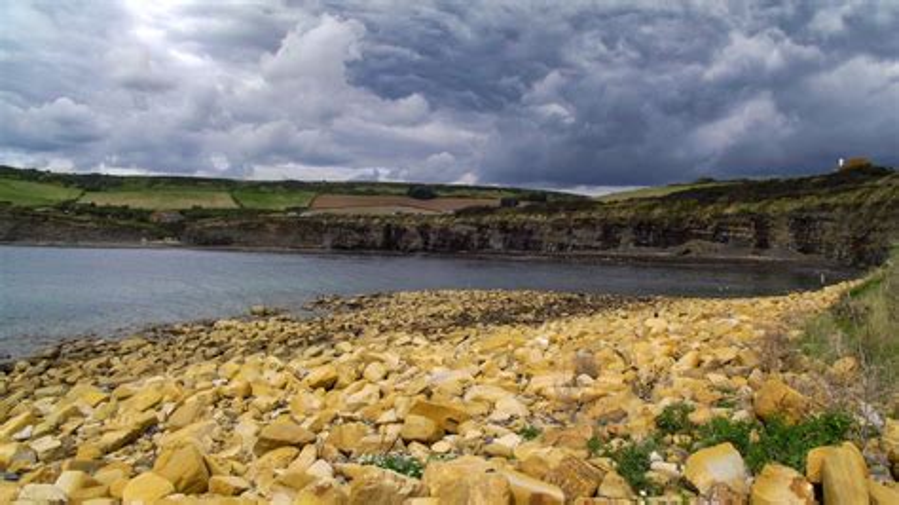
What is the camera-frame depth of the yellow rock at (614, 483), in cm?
563.3
